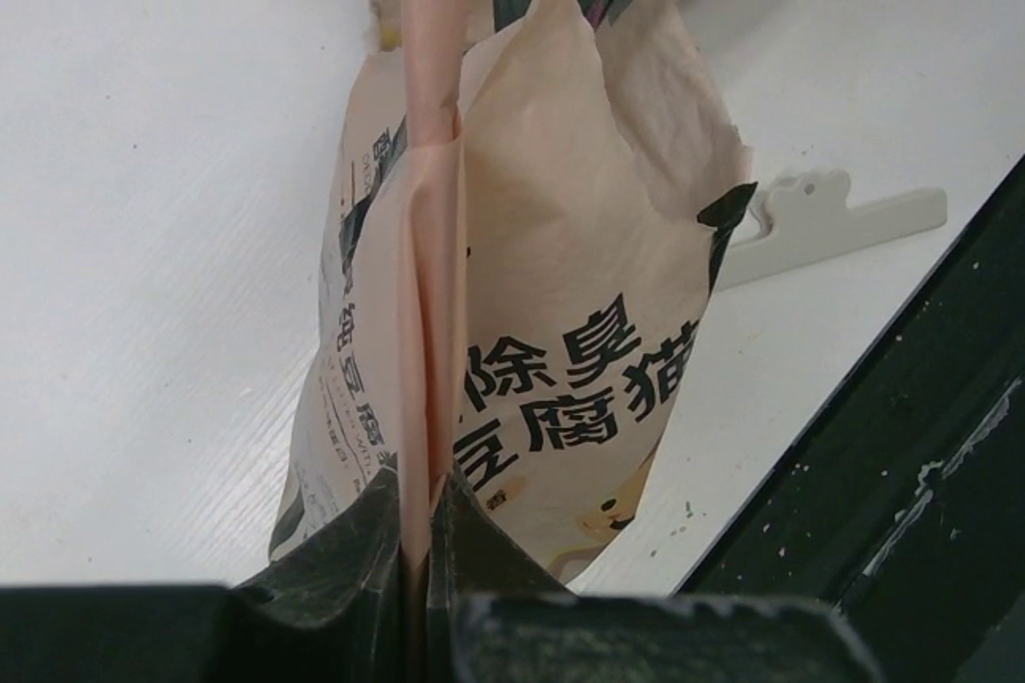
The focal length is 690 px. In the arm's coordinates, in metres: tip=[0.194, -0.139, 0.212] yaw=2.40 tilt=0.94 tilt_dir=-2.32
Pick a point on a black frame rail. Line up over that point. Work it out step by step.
Black frame rail: pixel (976, 412)
Spot straight below the gripper: (445, 441)
Gap right in the image ≈ 0.280 m
Gap up in the image ≈ 0.017 m
Image right, in the arm's axes = (cos(yaw), sin(yaw)) = (cos(2.40), sin(2.40)) = (-0.737, 0.675)
Image up, in the arm's axes = (-sin(yaw), cos(yaw)) = (-0.675, -0.737)
Move = gap right * image right + gap up * image up = 0.280 * (-0.737, 0.675) + 0.017 * (-0.675, -0.737) = (-0.218, 0.176) m
Target = tip + move = (0.194, -0.139) + (-0.218, 0.176) = (-0.024, 0.037) m
Length of the move = sqrt((-0.218)^2 + 0.176^2) = 0.280 m
Lined up before the move (within 0.02 m)? 0.280 >= 0.02, so no
